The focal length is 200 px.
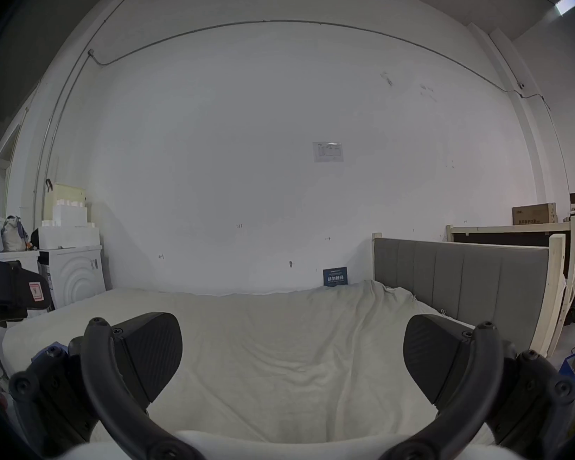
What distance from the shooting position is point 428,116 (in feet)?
4.72

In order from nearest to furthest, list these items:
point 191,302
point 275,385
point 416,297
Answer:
1. point 275,385
2. point 416,297
3. point 191,302

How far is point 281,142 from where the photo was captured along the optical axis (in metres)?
1.38

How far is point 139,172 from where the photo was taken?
1.33 m

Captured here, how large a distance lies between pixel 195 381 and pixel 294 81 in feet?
6.43

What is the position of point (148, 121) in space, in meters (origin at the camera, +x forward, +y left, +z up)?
(1.327, 1.263, 0.945)

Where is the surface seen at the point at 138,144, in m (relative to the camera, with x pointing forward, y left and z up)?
(1.325, 1.313, 0.721)

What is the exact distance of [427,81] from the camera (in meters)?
1.44

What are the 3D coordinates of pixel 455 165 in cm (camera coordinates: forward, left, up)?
(145.7, -168.5, 62.4)

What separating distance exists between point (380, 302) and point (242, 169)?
1.21m

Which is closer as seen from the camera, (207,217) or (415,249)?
(415,249)

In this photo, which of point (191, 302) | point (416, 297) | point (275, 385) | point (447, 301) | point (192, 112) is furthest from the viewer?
point (192, 112)

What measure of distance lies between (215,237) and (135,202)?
0.78 meters

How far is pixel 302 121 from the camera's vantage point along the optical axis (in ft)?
4.54

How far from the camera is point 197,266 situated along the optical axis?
4.412 ft

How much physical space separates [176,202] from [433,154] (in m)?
2.25

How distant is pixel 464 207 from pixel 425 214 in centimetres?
60.0

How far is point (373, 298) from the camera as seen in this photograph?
3.048ft

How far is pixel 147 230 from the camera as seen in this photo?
1.33 m

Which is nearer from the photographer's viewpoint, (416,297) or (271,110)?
(416,297)

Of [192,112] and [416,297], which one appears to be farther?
[192,112]

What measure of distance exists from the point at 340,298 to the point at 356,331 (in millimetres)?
400

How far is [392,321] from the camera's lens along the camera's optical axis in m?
0.66
